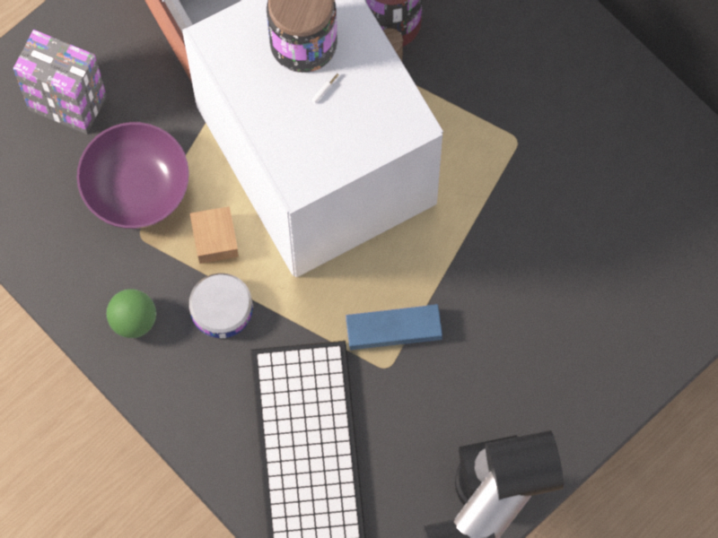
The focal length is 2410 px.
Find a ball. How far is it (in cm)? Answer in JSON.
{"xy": [131, 313], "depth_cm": 323.8}
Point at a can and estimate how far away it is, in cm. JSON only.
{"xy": [221, 305], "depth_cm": 327.2}
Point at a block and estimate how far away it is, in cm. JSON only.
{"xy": [214, 235], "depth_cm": 330.1}
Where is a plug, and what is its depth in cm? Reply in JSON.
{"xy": [324, 90], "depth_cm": 310.1}
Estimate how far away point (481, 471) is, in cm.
301.3
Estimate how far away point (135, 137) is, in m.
3.357
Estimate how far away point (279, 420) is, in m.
3.246
